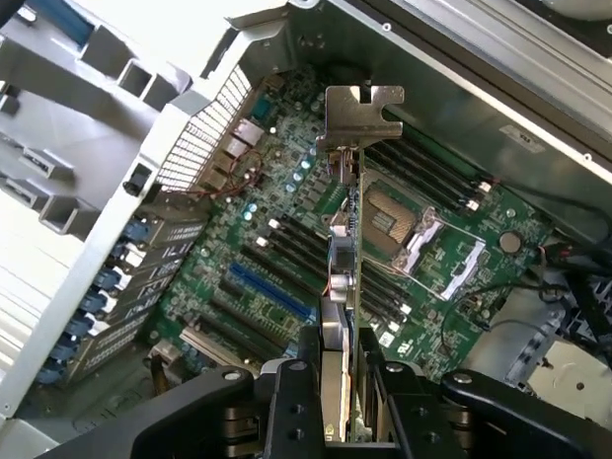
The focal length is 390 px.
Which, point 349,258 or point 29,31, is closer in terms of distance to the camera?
point 349,258

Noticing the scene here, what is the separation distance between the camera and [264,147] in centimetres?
37.8

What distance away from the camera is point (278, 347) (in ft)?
1.259

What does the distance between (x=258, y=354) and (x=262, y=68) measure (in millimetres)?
263

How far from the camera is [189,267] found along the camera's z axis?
1.279 ft

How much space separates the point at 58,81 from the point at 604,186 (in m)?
0.414

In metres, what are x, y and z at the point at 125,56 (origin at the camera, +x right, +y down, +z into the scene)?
(-0.185, -0.177, 0.397)

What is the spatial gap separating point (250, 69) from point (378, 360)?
0.844ft

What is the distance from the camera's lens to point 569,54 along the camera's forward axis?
15.17 inches

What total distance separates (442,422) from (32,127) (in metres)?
0.473

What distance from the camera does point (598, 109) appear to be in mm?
384

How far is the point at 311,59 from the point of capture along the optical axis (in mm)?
359

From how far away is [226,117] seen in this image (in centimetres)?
32.4

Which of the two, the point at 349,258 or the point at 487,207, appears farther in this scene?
the point at 487,207

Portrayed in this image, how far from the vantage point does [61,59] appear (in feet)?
1.314

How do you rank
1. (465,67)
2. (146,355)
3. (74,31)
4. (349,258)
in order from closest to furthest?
1. (349,258)
2. (465,67)
3. (74,31)
4. (146,355)

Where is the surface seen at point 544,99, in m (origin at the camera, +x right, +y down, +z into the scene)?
(0.135, -0.074, 0.218)
